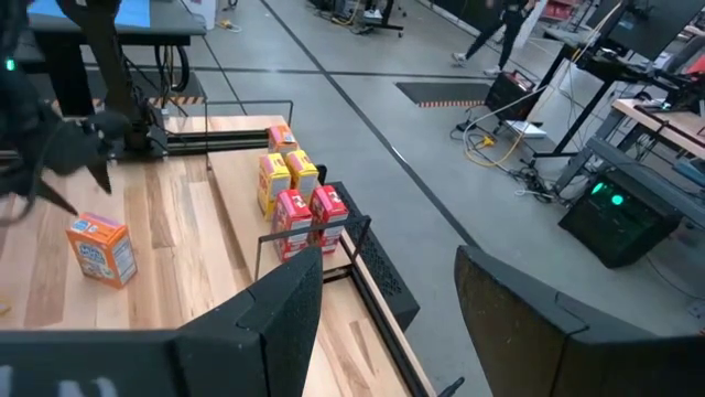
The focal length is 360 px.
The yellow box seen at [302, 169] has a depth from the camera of 71.1 cm.
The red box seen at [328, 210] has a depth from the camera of 65.1 cm.
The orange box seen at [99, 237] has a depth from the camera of 53.8 cm.
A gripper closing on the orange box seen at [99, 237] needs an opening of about 9.2 cm.
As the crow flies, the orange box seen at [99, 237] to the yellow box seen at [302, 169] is 35.3 cm.
